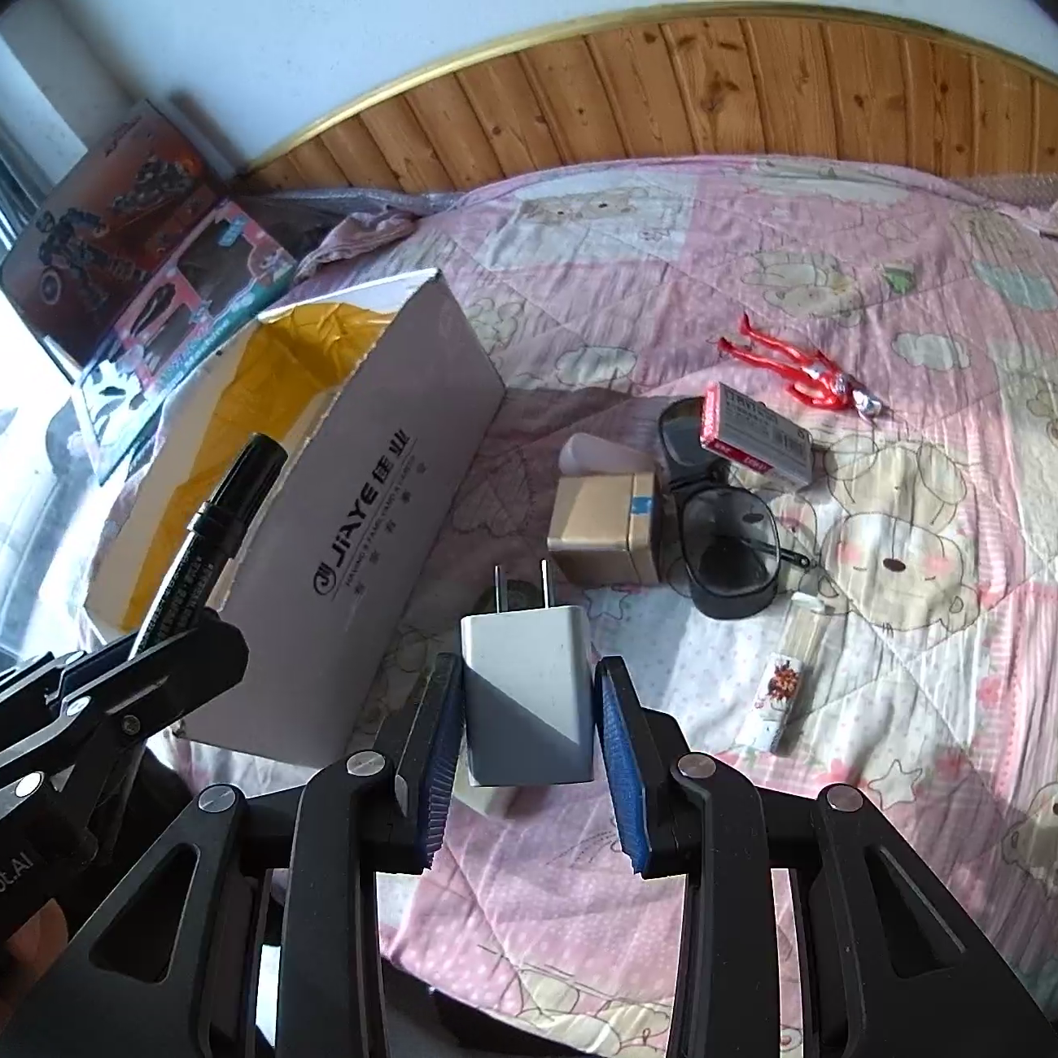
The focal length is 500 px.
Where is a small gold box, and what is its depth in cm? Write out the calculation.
Position in the image: (605, 523)
Edge pixels: (549, 532), (659, 528)
Apparent span = sqrt((659 - 549)**2 + (532 - 528)**2) = 110 px
Real span ~ 5.5 cm
Depth = focal length * real span / apparent span = 500 * 5.5 / 110 = 25.0 cm
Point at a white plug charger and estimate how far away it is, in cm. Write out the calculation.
Position in the image: (524, 659)
Edge pixels: (465, 677), (589, 670)
Apparent span = sqrt((589 - 465)**2 + (677 - 670)**2) = 124 px
Real span ~ 2.9 cm
Depth = focal length * real span / apparent span = 500 * 2.9 / 124 = 11.7 cm
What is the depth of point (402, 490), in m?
0.297
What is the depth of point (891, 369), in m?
0.269
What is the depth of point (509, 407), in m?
0.375
